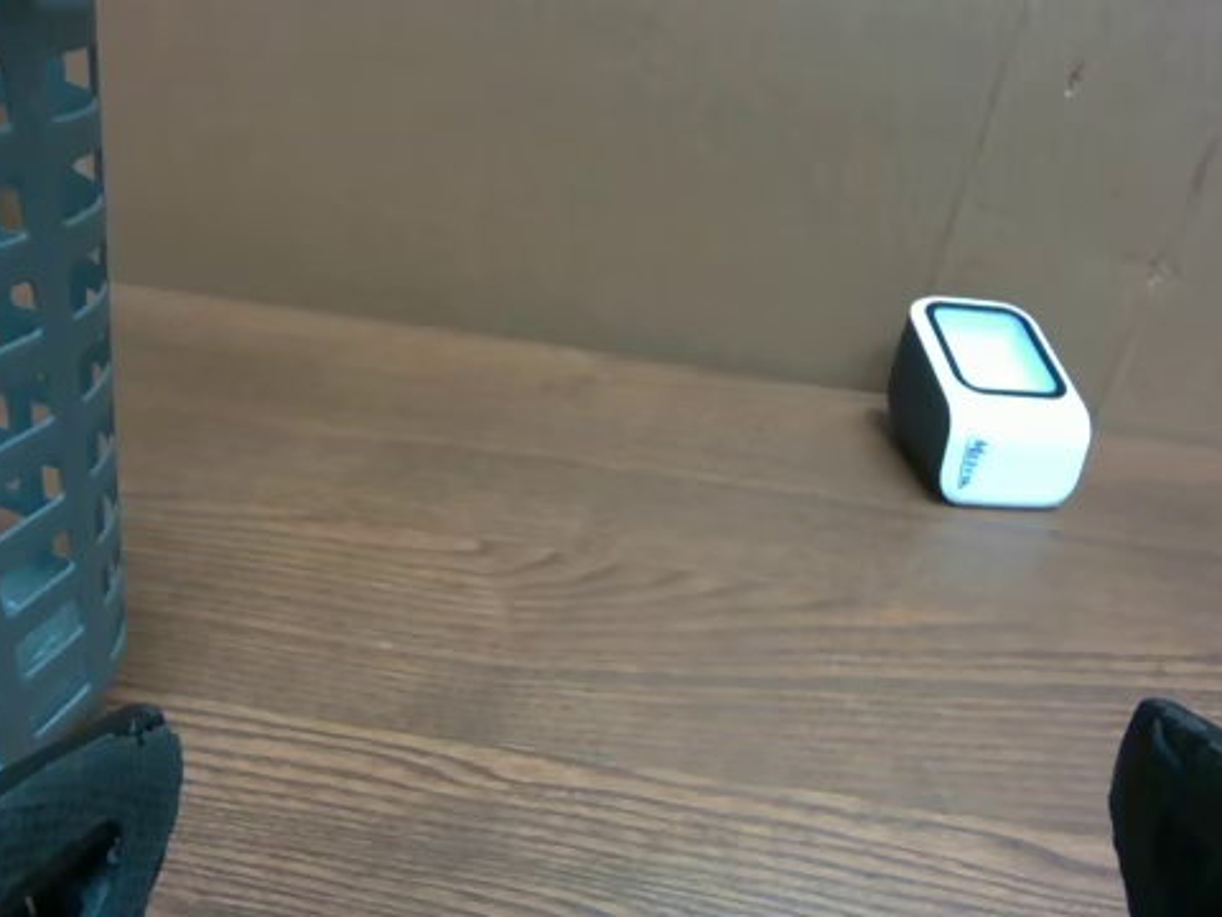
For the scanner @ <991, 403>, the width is 11.5 cm.
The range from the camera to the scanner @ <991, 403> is 47.0 cm.
